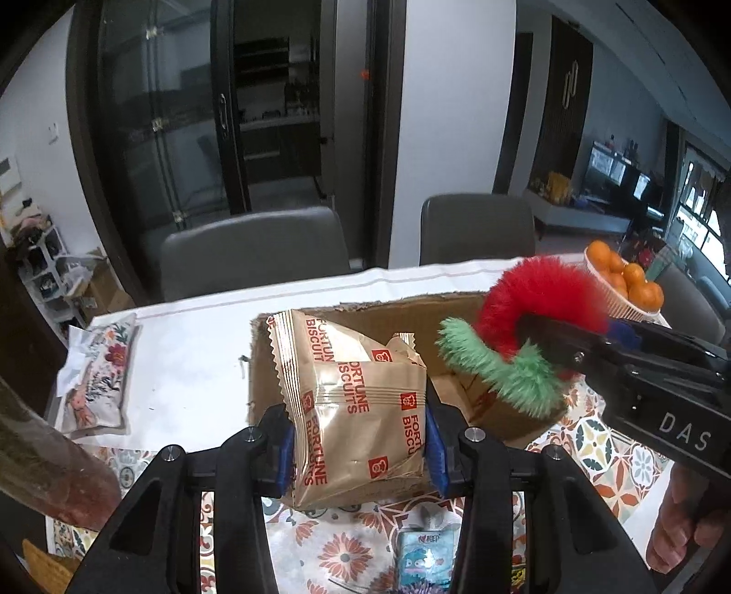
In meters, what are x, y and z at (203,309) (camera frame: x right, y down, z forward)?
(-0.285, -0.003, 0.450)

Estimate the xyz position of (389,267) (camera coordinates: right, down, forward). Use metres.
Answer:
(0.159, -0.252, 1.600)

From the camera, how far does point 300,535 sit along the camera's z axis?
0.715ft

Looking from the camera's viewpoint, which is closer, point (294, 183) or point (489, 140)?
point (489, 140)

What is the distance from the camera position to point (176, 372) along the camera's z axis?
1.155ft

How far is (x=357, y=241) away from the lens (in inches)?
67.31

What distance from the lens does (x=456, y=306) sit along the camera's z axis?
0.27 m

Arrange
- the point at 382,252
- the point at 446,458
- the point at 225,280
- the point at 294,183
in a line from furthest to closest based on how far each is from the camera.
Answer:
1. the point at 294,183
2. the point at 382,252
3. the point at 225,280
4. the point at 446,458

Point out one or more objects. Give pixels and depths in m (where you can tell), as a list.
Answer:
- toy [541, 381]: 0.101 m
- open cardboard box [366, 315]: 0.252 m
- small blue packet [425, 555]
- floral tissue pack [98, 370]

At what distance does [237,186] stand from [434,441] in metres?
1.38

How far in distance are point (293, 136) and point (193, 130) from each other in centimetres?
190.1

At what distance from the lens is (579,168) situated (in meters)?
2.09

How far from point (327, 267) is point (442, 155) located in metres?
1.04

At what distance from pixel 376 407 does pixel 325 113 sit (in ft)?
4.80

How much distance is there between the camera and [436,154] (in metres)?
1.17

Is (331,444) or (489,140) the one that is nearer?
(331,444)

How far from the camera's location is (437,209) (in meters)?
0.56

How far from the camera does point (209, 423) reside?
30.3 centimetres
